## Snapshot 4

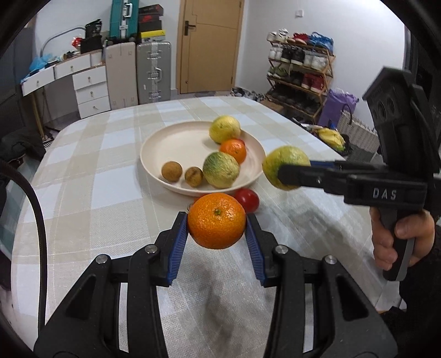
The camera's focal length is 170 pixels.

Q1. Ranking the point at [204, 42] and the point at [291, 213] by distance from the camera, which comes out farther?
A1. point at [204, 42]

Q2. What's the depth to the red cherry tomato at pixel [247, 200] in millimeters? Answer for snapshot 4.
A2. 219

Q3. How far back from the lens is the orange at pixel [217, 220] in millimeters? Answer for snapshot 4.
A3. 102

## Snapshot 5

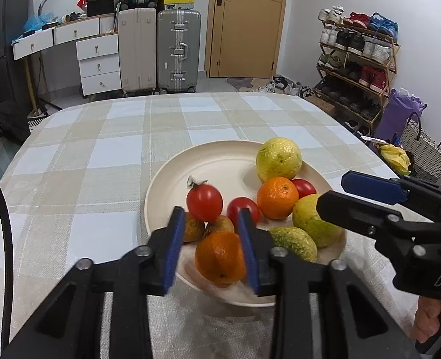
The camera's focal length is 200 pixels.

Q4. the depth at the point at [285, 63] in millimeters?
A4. 2544

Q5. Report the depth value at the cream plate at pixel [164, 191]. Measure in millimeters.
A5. 236

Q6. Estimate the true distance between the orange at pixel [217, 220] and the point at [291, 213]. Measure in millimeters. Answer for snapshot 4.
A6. 195

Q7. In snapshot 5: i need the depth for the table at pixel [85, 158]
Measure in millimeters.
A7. 284

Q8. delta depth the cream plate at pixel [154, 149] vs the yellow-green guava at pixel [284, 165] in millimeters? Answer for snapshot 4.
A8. 203

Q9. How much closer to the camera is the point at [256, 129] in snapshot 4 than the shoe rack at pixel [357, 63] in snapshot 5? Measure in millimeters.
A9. 861

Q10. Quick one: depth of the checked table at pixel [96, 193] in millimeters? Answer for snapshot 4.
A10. 240

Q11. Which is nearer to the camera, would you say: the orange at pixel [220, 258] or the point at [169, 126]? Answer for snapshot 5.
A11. orange at pixel [220, 258]

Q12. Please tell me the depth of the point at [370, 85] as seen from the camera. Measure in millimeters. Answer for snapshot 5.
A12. 1237

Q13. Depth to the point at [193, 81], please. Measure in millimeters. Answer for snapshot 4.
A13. 2525

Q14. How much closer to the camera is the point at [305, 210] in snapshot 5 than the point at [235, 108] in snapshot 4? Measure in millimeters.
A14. 409

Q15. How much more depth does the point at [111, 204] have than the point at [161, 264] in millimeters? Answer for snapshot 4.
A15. 161

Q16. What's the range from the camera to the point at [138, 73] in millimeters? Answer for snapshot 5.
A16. 1640

